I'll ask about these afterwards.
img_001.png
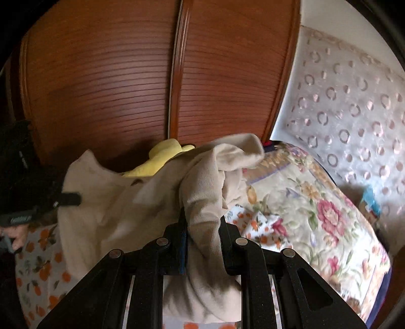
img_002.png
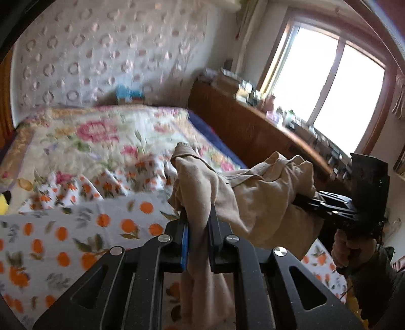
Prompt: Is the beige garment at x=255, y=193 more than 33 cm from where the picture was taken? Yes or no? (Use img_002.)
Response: no

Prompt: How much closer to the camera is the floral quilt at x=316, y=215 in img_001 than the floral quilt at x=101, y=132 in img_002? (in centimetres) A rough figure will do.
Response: 11 cm

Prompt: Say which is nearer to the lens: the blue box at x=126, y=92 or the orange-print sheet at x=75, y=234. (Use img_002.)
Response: the orange-print sheet

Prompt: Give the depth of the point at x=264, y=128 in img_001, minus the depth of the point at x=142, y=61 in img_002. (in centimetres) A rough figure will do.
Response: -35 cm

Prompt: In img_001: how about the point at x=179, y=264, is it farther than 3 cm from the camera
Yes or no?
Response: yes

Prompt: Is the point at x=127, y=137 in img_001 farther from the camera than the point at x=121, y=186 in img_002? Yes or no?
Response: yes

